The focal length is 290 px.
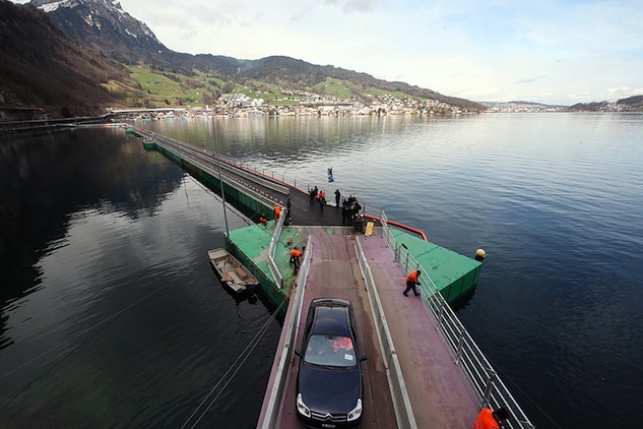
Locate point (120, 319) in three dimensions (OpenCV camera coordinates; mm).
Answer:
(-13743, 7194, 19026)

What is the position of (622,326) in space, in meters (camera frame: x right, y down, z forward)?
(19.55, 7.36, 19.61)

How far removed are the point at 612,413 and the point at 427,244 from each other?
13.5m

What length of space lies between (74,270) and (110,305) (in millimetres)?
8066

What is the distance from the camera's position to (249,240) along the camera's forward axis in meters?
26.3

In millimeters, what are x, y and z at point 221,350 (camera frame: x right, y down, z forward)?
(-6005, 8157, 16962)

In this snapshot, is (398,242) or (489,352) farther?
(398,242)

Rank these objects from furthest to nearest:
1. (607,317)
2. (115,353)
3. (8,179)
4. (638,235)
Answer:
1. (8,179)
2. (638,235)
3. (607,317)
4. (115,353)

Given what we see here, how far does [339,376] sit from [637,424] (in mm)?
14976

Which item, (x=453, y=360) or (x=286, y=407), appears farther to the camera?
(x=453, y=360)

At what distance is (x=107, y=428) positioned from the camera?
1248 centimetres

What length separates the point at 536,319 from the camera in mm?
20149

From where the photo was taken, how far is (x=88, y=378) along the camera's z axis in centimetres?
1479

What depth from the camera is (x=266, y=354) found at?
1684cm

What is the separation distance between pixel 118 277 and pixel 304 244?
16.3 meters

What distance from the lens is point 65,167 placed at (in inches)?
2513

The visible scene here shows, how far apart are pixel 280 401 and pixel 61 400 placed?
12634 mm

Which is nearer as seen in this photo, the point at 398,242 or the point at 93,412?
the point at 93,412

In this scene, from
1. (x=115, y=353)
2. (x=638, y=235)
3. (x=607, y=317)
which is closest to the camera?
(x=115, y=353)

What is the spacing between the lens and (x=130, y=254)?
27886mm

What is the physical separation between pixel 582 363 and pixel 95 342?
1129 inches

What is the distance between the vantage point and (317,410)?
8.73 metres

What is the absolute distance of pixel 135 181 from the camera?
185 ft
